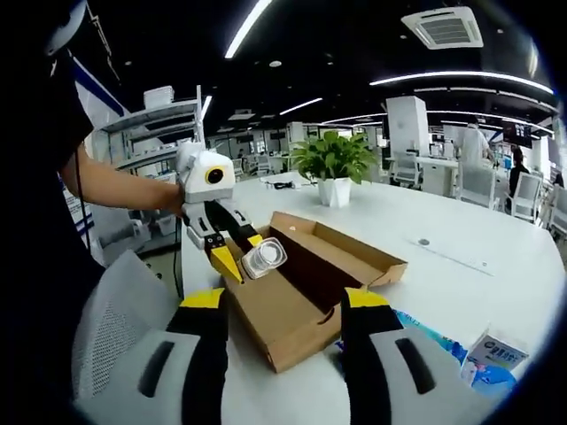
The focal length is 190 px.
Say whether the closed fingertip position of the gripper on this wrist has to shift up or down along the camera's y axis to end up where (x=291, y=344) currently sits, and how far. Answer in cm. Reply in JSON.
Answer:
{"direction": "down", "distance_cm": 9.7}

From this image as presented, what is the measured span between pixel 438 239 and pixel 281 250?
20.99 inches

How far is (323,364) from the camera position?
0.19 meters

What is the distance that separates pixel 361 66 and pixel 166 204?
435.1 centimetres

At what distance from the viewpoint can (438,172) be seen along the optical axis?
7.276 feet

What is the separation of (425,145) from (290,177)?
17.668 ft

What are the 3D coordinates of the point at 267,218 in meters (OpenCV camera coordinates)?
(-0.073, 0.036, 0.778)

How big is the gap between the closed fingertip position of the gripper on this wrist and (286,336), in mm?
86

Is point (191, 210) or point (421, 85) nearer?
point (191, 210)

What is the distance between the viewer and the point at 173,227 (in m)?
2.25

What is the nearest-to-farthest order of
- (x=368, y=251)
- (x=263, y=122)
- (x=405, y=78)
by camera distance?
(x=368, y=251), (x=405, y=78), (x=263, y=122)

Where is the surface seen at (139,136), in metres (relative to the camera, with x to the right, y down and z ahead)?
(-2.866, -1.442, 2.660)

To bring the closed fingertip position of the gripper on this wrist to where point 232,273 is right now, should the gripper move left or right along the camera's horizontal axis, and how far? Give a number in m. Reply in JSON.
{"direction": "left", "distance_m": 0.067}

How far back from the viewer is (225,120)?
6004mm

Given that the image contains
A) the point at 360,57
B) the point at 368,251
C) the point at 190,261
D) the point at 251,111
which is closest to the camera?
the point at 368,251

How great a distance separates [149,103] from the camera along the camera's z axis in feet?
5.59

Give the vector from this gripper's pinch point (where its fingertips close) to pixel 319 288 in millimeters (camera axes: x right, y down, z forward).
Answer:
(52, 88, 189)

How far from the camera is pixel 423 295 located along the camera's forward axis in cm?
26.1

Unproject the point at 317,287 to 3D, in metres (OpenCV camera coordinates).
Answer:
(0.061, 0.144, 0.322)

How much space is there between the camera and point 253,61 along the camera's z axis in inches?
102.33

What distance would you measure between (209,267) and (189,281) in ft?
0.24

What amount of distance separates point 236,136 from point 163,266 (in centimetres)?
558.3

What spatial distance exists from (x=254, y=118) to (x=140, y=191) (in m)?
6.88

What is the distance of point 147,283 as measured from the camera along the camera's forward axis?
27.2 centimetres

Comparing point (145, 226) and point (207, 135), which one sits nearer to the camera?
point (145, 226)

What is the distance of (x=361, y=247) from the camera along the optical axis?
407mm

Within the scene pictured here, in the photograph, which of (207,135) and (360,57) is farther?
(207,135)
